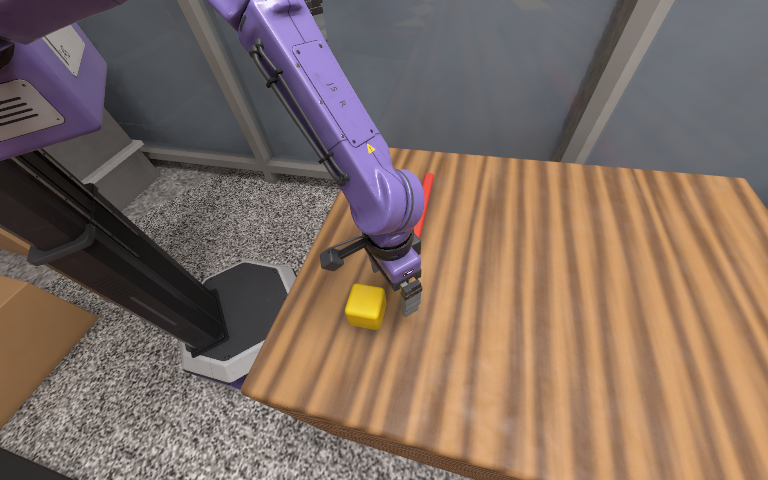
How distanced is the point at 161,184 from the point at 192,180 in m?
0.223

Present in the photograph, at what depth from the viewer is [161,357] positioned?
1301 mm

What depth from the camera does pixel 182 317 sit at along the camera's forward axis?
894 millimetres

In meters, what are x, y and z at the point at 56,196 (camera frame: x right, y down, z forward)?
(-0.662, -0.088, 0.590)

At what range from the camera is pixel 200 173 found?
6.998 ft

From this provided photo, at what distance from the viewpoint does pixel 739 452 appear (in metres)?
0.383

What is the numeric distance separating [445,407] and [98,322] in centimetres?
180.4

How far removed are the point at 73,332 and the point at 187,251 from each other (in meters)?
0.577

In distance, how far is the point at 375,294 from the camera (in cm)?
49.9

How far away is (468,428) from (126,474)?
1.342 m

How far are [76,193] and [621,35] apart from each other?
5.296 ft

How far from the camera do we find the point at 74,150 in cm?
165.4

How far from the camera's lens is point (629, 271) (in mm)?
556

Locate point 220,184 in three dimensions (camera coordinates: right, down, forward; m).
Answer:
(-1.141, -0.387, 2.035)

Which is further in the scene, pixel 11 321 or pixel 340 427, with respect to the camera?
pixel 11 321

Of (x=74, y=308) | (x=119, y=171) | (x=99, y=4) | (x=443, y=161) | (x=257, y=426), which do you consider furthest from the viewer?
(x=119, y=171)

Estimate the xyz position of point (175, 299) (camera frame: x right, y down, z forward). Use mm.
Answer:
(-614, 175, 859)

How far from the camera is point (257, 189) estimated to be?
1972 mm

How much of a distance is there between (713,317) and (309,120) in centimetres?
70.8

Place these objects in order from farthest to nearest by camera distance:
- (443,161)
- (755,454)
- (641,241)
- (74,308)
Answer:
(74,308) > (443,161) > (641,241) > (755,454)

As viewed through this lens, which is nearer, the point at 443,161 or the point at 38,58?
the point at 38,58

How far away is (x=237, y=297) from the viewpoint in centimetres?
117.4

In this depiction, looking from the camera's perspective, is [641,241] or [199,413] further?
[199,413]
